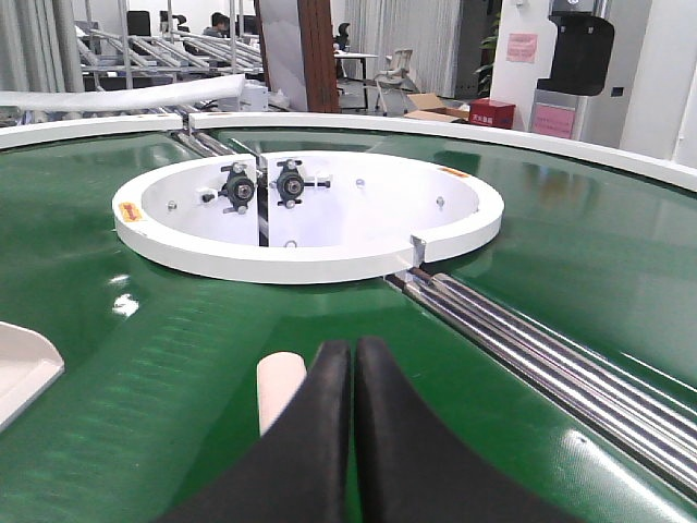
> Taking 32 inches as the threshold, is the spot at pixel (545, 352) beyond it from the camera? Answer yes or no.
No.
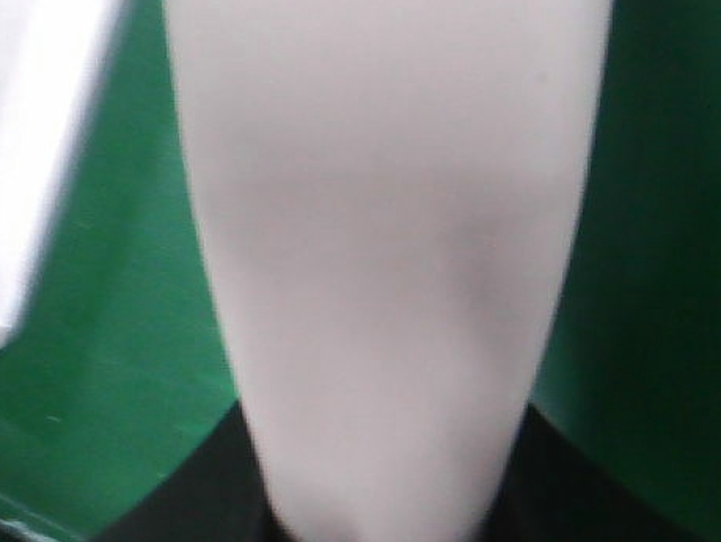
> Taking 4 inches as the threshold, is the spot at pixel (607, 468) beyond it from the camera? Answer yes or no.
Yes.
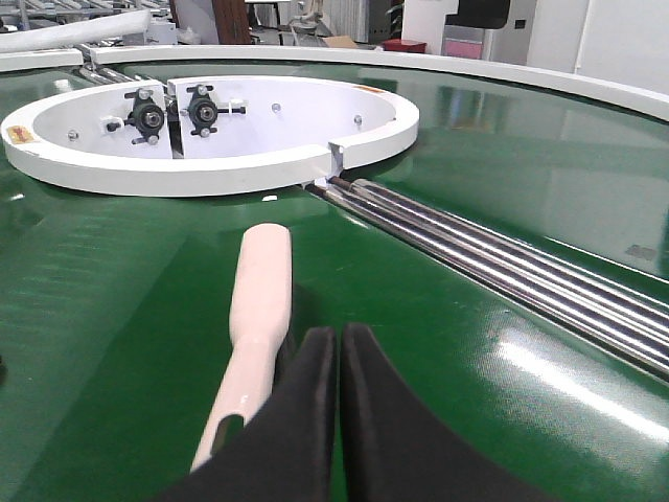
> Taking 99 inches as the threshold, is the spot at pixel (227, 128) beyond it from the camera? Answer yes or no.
No.
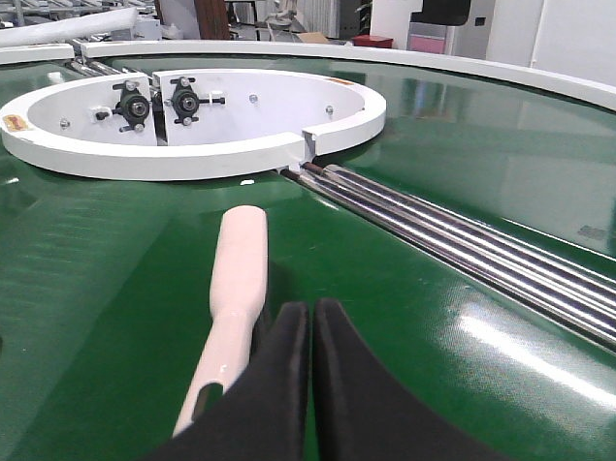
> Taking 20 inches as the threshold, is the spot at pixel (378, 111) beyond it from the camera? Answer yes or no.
Yes.
